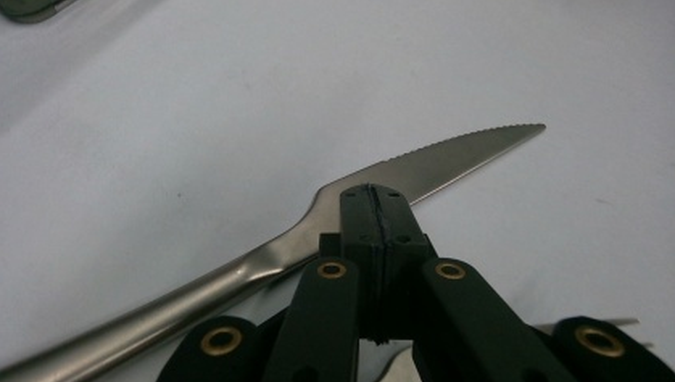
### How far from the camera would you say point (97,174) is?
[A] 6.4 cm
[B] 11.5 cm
[B]

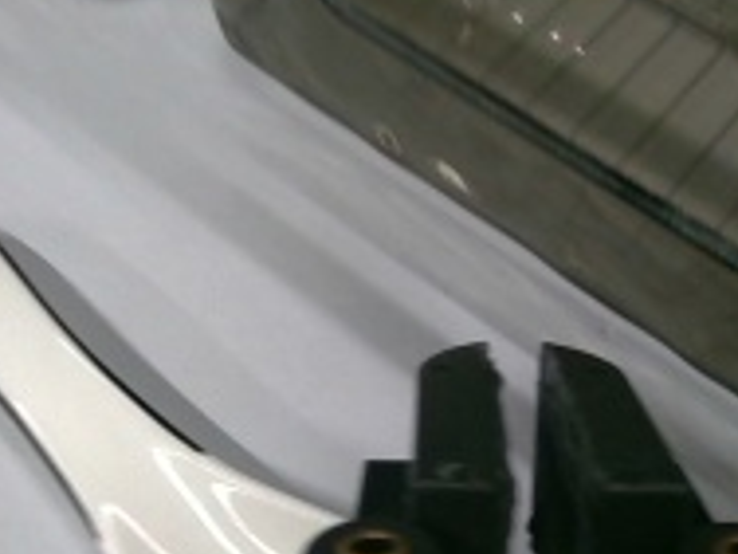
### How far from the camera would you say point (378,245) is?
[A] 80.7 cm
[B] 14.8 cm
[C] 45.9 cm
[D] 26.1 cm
[B]

